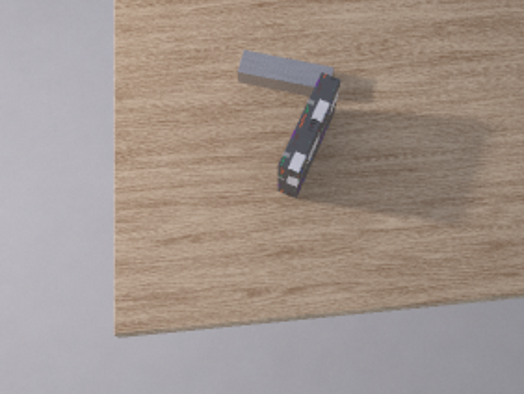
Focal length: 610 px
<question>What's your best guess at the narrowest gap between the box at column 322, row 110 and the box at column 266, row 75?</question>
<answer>1.4 centimeters</answer>
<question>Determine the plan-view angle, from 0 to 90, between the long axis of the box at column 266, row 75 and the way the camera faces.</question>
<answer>73 deg</answer>
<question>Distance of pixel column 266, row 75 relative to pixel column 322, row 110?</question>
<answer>12.7 centimeters</answer>
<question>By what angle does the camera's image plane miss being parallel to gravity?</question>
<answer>71 deg</answer>
